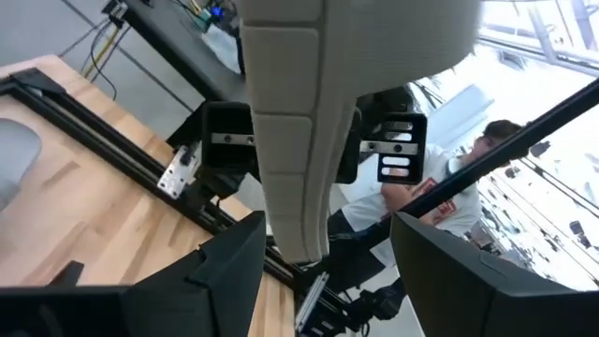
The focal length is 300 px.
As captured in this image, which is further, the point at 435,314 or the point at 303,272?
the point at 303,272

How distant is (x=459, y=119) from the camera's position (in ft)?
12.680

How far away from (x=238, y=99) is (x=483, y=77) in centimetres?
413.5

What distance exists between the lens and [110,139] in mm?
614

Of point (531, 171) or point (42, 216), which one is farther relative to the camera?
point (531, 171)

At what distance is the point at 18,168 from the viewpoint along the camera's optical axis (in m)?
0.416

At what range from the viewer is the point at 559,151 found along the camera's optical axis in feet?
13.568

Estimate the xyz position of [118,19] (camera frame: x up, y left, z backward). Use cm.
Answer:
(42.2, 51.0, -83.1)

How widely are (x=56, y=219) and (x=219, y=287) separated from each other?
20.53 inches

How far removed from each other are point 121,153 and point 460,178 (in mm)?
706

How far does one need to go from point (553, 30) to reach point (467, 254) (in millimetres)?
3820

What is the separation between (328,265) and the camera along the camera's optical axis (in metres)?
0.799

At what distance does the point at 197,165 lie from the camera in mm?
773

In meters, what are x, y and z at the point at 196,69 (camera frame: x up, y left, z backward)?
(0.282, 0.295, -0.839)

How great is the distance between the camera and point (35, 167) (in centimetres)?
46.7

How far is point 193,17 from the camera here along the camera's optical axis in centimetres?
103.8

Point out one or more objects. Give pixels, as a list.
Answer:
- person [459, 212]

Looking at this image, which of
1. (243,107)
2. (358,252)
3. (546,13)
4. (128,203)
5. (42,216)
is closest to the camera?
(243,107)
